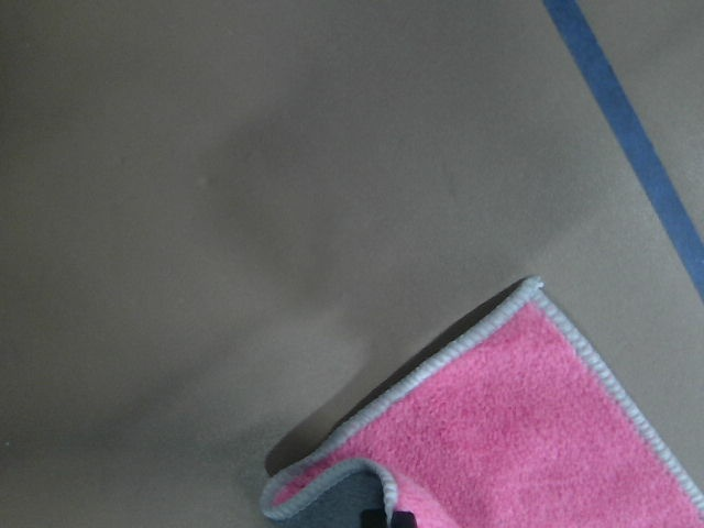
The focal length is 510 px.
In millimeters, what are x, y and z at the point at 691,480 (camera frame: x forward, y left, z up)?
(207, -138, -87)

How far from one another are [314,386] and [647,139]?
153 millimetres

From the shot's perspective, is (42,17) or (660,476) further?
(660,476)

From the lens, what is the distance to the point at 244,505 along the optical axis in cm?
20.2

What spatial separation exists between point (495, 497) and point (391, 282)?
97 mm

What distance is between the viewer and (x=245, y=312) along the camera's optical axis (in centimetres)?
19.0

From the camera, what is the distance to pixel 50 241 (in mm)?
182

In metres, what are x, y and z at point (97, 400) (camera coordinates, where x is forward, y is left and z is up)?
(0.193, 0.096, -0.051)

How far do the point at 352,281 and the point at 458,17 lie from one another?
99mm

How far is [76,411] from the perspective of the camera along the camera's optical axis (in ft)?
0.635

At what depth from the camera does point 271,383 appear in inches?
7.66

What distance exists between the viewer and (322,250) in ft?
0.613

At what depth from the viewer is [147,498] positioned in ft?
0.658

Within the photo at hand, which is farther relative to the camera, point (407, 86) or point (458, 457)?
point (458, 457)

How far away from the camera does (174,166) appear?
18.0 centimetres

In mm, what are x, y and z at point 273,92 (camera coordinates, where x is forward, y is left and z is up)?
(177, 27, 60)

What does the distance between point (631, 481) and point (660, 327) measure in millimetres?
64

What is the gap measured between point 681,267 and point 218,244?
17.4 centimetres

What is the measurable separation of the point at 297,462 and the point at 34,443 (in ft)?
0.330

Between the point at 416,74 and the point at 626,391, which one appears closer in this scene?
the point at 416,74

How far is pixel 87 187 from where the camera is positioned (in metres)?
0.180
